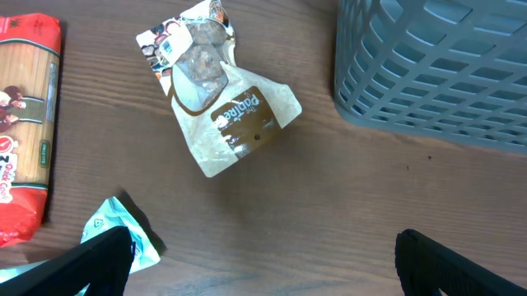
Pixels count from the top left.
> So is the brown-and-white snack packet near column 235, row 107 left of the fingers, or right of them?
Left
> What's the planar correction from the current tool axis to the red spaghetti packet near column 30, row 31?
Left 29.5 cm, then up 5.8 cm
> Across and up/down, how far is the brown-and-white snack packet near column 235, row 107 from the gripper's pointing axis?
Left 3.7 cm, then down 2.6 cm
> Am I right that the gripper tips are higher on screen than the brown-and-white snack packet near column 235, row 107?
No
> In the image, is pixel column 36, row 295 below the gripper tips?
Yes
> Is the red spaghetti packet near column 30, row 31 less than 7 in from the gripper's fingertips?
No
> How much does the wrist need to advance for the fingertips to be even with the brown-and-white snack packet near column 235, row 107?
24.2 cm
